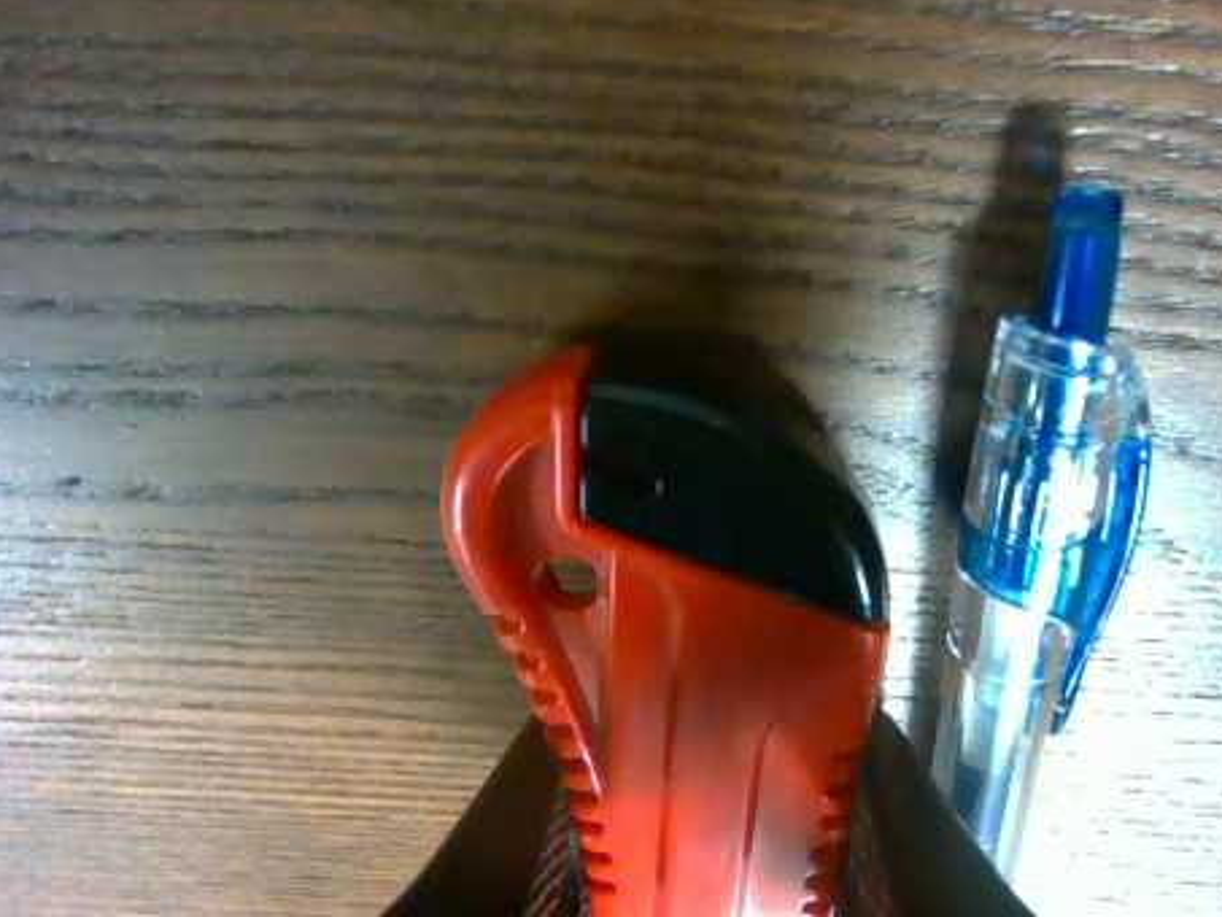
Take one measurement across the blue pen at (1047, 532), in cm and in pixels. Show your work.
Real span ≈ 1.5 cm
Edges: (963, 517), (1130, 548)
Span in the image = √((1130 − 963)² + (548 − 517)²) = 170 px
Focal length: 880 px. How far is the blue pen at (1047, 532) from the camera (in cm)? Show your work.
Depth = focal length × real span ÷ span in the image = 880 × 1.5 ÷ 170 = 7.8 cm
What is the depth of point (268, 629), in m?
0.090
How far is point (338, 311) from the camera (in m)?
0.075
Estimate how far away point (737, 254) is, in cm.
7.2
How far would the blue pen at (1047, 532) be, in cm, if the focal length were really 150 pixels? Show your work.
Depth = focal length × real span ÷ span in the image = 150 × 1.5 ÷ 170 = 1.3 cm
